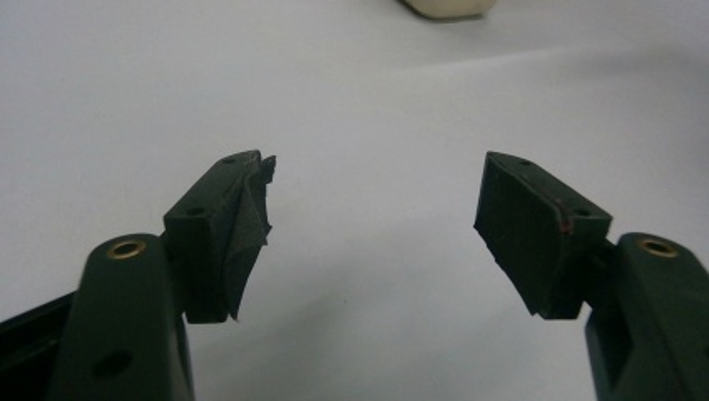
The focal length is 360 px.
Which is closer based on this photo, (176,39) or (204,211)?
(204,211)

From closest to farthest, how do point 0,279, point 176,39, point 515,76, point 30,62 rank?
point 0,279
point 30,62
point 176,39
point 515,76

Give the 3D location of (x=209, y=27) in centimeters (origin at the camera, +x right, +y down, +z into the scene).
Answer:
(-9.1, -10.8, 22.5)

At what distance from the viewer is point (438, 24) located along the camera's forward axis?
284mm

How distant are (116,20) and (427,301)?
0.23m

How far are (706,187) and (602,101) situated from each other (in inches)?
3.25

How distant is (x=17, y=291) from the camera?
0.11 metres

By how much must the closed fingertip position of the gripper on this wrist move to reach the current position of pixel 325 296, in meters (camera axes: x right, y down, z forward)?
(-0.015, 0.039, 0.023)

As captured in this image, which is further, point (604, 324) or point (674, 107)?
point (674, 107)

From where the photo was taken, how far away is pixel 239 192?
86 mm

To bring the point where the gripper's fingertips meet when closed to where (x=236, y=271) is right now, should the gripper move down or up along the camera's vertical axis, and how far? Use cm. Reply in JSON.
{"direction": "down", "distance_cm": 2.1}

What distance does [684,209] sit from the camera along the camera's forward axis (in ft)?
0.65

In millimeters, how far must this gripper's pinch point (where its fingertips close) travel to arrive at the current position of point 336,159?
69

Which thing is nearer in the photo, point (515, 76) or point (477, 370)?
point (477, 370)

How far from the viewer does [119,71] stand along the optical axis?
186mm

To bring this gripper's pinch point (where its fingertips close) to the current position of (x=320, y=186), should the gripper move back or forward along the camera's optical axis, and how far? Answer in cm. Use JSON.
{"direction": "forward", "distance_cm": 5.4}

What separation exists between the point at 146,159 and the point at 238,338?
0.291 feet

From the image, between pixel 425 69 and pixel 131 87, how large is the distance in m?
0.17

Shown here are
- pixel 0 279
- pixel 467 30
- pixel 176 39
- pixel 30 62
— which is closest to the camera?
pixel 0 279

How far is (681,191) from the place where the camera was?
20.6cm

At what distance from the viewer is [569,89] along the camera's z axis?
257mm

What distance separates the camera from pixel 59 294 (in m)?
0.12

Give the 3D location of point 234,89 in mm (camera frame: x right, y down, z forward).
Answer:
(-64, -59, 193)

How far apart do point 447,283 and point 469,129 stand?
4.00 inches

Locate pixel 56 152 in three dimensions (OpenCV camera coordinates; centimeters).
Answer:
(-12.3, -2.0, 14.8)

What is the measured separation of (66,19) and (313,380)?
9.39 inches

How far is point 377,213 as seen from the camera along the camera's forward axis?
0.16m
